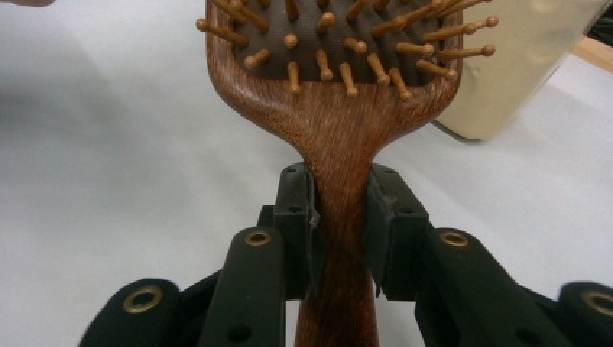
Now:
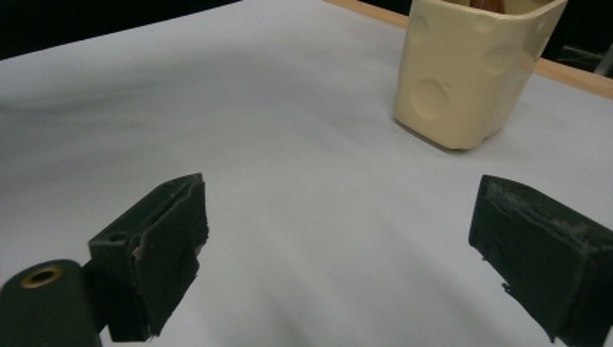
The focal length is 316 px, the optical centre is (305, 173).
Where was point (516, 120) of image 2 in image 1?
[532, 102]
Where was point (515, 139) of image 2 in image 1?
[531, 126]
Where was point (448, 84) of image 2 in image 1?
[480, 68]
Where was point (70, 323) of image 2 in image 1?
on the gripper
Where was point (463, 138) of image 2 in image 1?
[483, 128]
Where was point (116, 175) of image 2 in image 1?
[70, 163]
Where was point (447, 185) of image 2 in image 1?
[462, 183]
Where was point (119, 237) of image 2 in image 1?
on the gripper
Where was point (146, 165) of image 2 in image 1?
[108, 149]
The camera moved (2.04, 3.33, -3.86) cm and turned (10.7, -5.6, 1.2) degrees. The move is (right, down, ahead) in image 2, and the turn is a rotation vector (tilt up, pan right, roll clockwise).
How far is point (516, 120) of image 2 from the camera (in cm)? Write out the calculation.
In image 1: (532, 102)
Lens distortion: small
Without the rotation = (532, 102) rotated by (-10.7, 5.6, -1.2) degrees = (574, 154)
Disparity in x = 574 - 516 = 58 px
Pixels from centre = 574 - 305 = 269 px
Depth = (focal length * move right - pixels from centre * move ahead) / disparity = (316 * 2.04 - 269 * (-3.86)) / 58 = (644.64 - (-1038.34)) / 58 = 1682.98 / 58 = 29.0 cm
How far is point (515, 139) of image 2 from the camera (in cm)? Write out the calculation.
In image 1: (531, 126)
Lens distortion: small
Without the rotation = (531, 126) rotated by (-10.7, 5.6, -1.2) degrees = (578, 179)
Disparity in x = 578 - 515 = 63 px
Pixels from centre = 578 - 305 = 273 px
Depth = (focal length * move right - pixels from centre * move ahead) / disparity = (316 * 2.04 - 273 * (-3.86)) / 63 = (644.64 - (-1053.78)) / 63 = 1698.42 / 63 = 27.0 cm
